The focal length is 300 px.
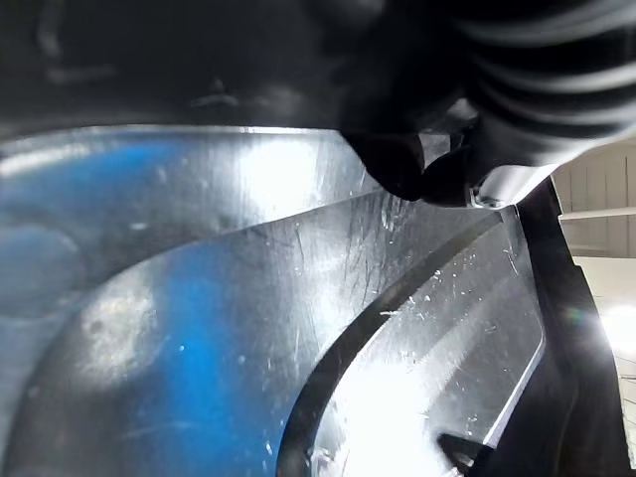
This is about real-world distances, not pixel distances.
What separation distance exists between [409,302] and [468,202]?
40 mm

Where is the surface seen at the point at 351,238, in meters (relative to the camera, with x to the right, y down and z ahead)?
(0.008, -0.002, 0.091)

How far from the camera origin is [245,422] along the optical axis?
2.66 inches

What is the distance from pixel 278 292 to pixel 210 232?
0.022 m

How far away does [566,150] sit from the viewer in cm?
7.2

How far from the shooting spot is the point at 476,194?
96mm

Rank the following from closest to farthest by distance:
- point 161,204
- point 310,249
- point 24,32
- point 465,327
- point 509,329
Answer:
point 24,32, point 161,204, point 310,249, point 465,327, point 509,329

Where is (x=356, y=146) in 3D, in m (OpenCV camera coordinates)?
(0.009, -0.031, 0.092)

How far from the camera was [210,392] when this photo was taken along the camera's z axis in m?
0.063

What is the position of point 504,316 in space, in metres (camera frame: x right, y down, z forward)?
(0.117, 0.046, 0.196)

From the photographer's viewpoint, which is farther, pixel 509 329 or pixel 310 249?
pixel 509 329

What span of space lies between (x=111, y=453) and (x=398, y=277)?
86mm

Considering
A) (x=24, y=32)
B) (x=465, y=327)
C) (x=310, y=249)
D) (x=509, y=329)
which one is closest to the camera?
(x=24, y=32)

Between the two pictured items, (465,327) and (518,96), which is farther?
(465,327)

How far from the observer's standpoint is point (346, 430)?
85 mm

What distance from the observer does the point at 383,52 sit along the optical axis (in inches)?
2.50

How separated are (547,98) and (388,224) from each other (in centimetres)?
5.2

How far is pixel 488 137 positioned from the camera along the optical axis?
82mm

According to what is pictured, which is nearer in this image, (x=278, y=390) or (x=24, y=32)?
(x=24, y=32)

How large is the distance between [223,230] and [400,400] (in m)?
0.083

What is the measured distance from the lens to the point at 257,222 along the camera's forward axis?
0.072m

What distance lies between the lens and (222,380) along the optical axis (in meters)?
0.065

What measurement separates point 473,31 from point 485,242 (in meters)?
0.112
